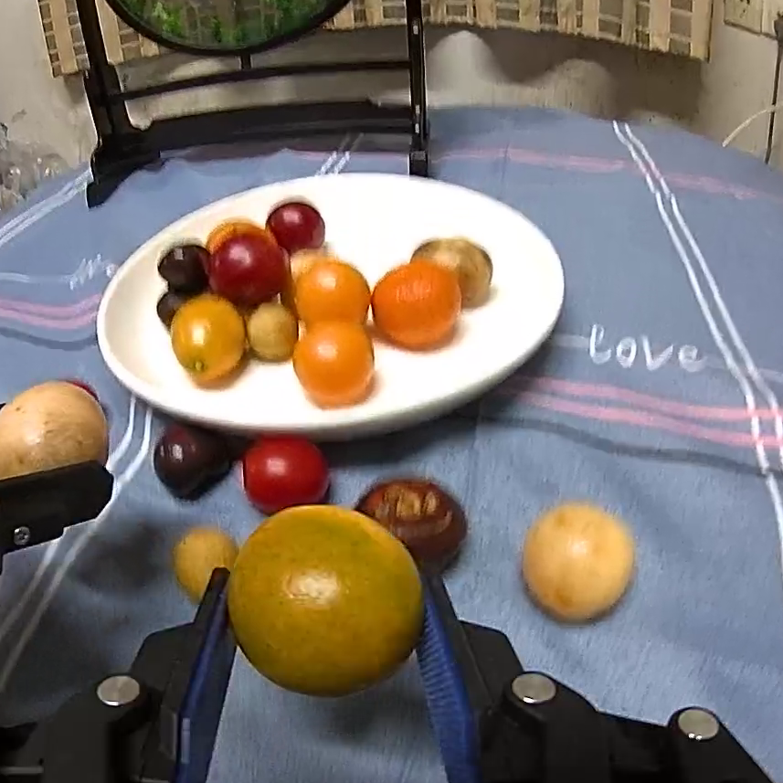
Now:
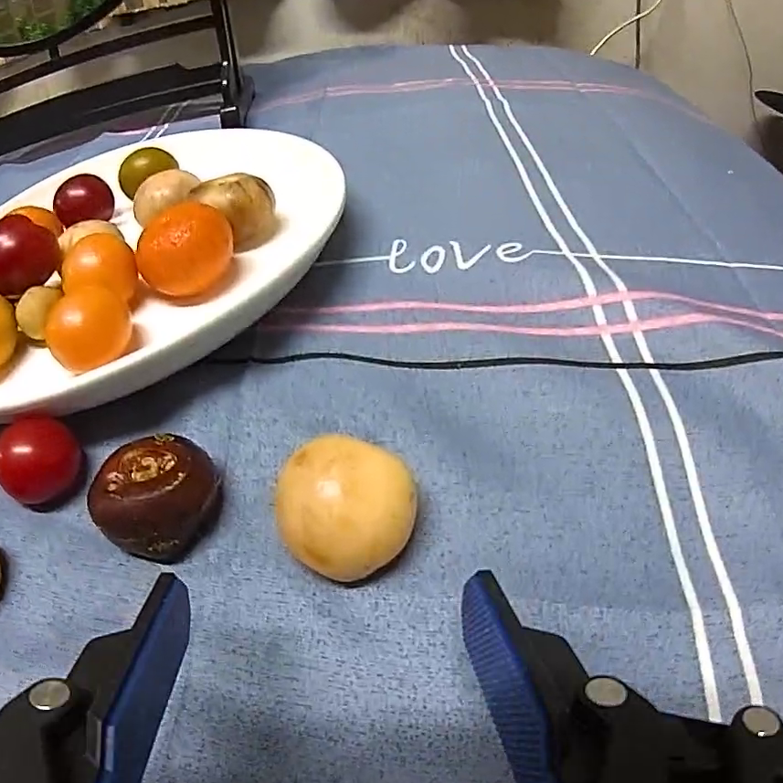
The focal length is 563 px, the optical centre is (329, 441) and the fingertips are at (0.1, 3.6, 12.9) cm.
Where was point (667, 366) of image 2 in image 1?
out of view
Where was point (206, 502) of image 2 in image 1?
[460, 543]
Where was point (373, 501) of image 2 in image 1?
[614, 561]
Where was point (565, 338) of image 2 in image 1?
[729, 443]
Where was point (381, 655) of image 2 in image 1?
[590, 681]
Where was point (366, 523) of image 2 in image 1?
[607, 578]
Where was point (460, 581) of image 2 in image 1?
[652, 630]
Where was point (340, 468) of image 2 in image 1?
[592, 532]
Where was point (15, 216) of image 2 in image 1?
[247, 232]
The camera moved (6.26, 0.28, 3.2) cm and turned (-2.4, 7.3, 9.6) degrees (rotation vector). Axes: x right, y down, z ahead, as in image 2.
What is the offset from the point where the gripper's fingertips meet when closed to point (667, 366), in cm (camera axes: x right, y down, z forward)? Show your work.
Same point in image 1: out of view, so can't triangulate
Depth: about 18.2 cm
Right of the camera: about 12.7 cm
Down from the camera: about -2.8 cm
From the fingertips = (right, down, depth) - fingertips = (12.7, -2.8, 18.2) - (0.1, 3.6, 12.9) = (12.6, -6.4, 5.3) cm
Between the fingers? no
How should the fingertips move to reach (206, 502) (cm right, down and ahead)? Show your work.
Same point in image 1: (460, 543)
Lens distortion: small
With the camera's turn undone = (460, 543) rotated by (2.4, -7.3, -9.6) degrees = (399, 500)
Disparity in x = 399 - 206 = 193 px
Pixels from centre = 399 - 329 = 70 px
Depth = (focal length * move right - pixels from centre * move ahead) / disparity = (563 * 6.26 - 70 * 3.2) / 193 = (3524.38 - 224) / 193 = 3300.38 / 193 = 17.1 cm
Right of the camera = (x - centre x) * depth / focal length = (206 - 329) * 17.1 / 563 = -3.7 cm
Down from the camera = (y - centre y) * depth / focal length = (502 - 441) * 17.1 / 563 = 1.9 cm
From the fingertips = (right, down, depth) - fingertips = (-3.7, 1.9, 17.1) - (0.1, 3.6, 12.9) = (-3.8, -1.7, 4.2) cm
Between the fingers? no
